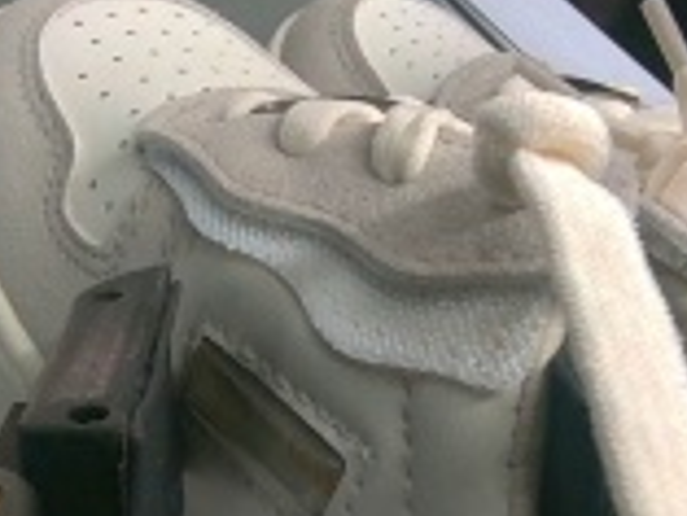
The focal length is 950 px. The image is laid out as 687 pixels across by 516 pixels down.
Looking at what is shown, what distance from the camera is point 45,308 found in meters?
0.11

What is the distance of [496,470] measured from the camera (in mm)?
82

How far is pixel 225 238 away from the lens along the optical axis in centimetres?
9.8

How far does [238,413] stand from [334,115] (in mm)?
35

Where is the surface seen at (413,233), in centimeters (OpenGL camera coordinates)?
(0.6, 0.2, -9.1)

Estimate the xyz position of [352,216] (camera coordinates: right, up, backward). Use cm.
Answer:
(0.1, 0.4, -9.4)

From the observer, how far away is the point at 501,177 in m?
0.09

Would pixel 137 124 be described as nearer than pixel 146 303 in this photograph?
No

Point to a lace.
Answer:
(623, 387)

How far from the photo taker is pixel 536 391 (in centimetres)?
8.2

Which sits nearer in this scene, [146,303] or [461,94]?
[146,303]

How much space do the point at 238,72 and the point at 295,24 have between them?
0.175ft

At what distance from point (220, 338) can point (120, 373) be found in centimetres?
1.9

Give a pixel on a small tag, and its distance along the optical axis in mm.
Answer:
[264, 426], 94 mm

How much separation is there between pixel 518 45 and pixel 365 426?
1.152ft

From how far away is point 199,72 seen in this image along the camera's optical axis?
0.14 m

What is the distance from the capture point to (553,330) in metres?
0.08

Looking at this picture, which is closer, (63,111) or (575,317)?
(575,317)

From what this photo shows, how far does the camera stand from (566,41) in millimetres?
450
